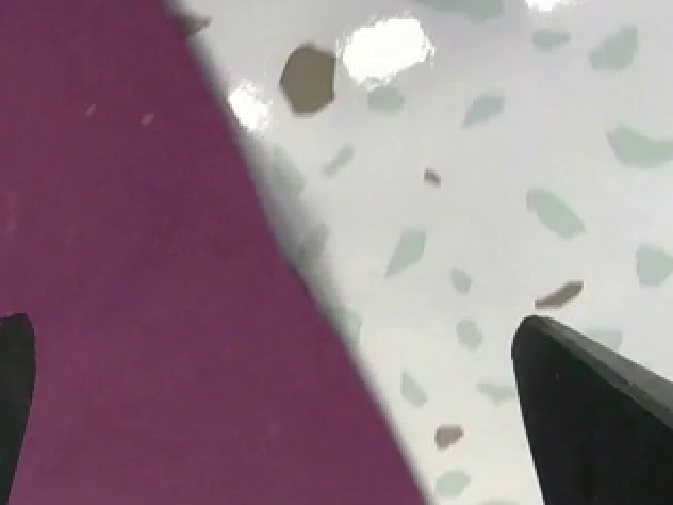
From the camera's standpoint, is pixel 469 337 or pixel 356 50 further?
pixel 469 337

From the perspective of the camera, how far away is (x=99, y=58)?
0.207 meters

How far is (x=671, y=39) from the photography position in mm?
200

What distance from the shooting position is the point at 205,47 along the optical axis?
0.675 ft

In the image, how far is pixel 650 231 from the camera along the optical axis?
230 mm

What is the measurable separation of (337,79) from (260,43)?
0.021m

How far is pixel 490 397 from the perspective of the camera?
268 millimetres

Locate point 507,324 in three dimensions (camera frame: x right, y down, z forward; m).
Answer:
(0.050, 0.021, 0.251)

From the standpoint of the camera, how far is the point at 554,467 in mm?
132

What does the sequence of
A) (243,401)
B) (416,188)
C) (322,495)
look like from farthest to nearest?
(322,495)
(243,401)
(416,188)

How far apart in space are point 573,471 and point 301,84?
0.122 meters

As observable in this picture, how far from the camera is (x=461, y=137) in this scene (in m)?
0.217

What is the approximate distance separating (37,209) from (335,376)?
4.05 inches

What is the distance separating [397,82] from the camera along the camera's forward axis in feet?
0.685

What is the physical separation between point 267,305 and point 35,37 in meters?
0.099

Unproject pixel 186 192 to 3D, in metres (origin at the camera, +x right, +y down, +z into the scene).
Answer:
(-0.041, -0.016, 0.228)

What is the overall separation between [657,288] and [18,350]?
0.176 meters

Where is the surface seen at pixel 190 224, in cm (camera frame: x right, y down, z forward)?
(-4.1, -0.8, 23.4)

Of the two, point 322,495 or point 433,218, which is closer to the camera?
point 433,218

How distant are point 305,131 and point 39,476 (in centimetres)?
17.0

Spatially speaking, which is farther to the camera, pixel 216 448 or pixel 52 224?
pixel 216 448

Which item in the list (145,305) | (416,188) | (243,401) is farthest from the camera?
(243,401)

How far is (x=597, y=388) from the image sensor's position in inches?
4.52
